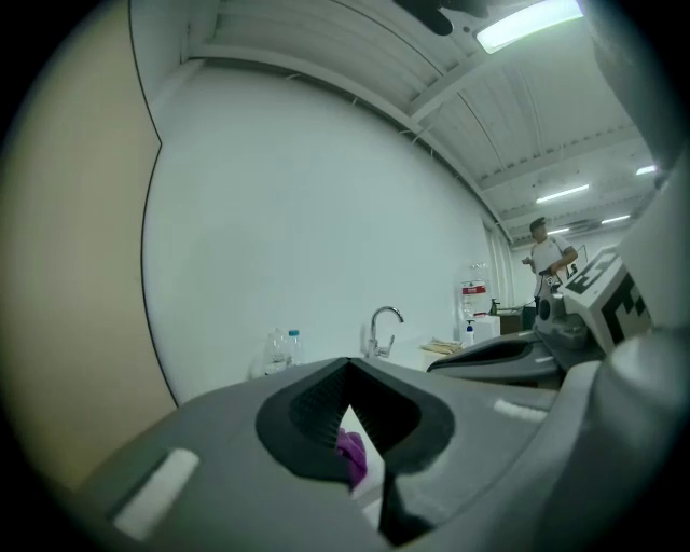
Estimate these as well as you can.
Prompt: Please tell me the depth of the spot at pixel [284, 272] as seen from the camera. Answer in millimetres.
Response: 620 millimetres

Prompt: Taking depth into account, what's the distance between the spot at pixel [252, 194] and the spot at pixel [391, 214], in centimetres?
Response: 82.0 centimetres

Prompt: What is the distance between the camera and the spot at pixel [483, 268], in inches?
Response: 44.5 inches

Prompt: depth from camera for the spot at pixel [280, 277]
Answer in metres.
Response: 0.610 metres

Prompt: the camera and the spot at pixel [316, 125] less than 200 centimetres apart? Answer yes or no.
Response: yes

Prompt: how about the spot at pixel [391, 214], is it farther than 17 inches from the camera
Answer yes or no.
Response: yes

